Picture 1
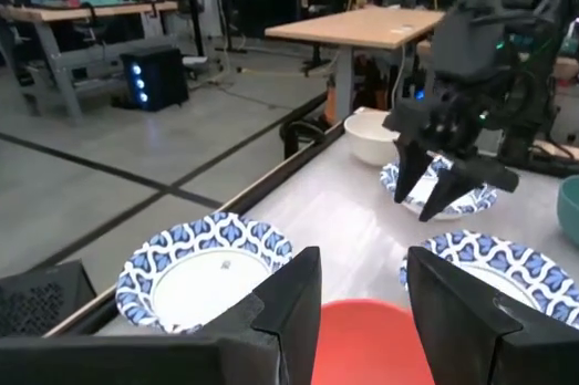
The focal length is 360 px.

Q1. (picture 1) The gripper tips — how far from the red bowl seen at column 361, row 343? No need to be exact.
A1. approximately 21 cm

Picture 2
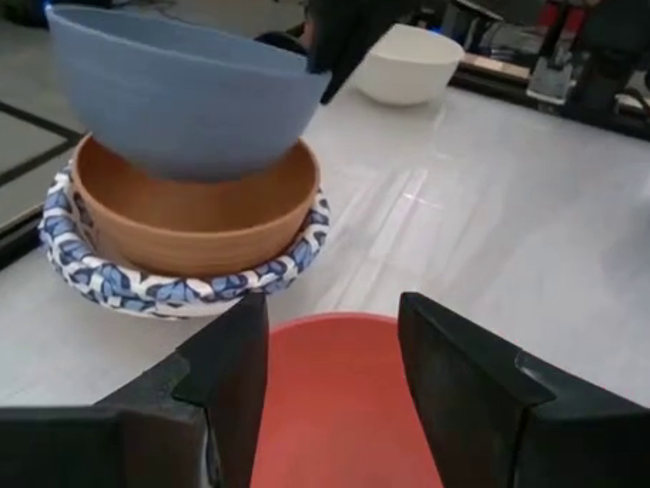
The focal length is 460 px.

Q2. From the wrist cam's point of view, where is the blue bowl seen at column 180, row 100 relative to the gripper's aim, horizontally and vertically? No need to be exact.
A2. left 6 cm, then up 4 cm

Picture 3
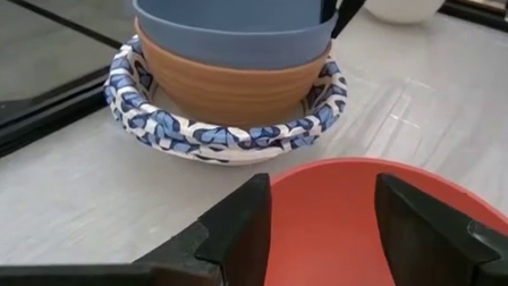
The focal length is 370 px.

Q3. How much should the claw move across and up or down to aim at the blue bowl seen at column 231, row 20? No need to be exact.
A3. left 6 cm, then up 3 cm

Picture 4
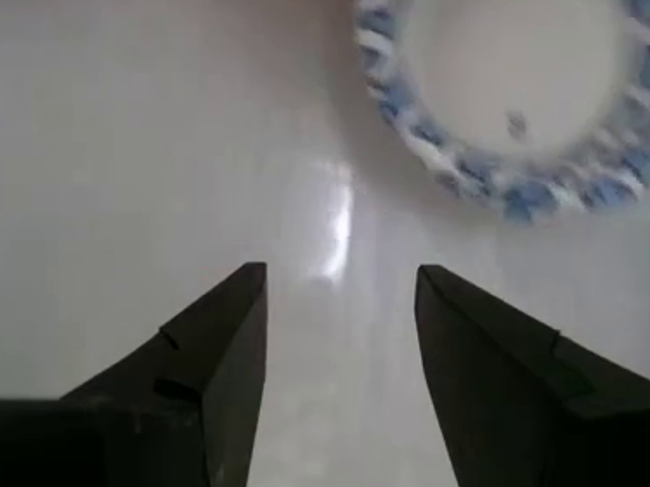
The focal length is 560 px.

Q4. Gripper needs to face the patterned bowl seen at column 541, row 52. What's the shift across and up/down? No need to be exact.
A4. right 14 cm, then up 2 cm

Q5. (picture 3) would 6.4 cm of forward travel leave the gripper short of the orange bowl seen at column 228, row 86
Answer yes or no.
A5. yes

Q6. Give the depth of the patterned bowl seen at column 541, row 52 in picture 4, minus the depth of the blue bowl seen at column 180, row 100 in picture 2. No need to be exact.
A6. 12 cm

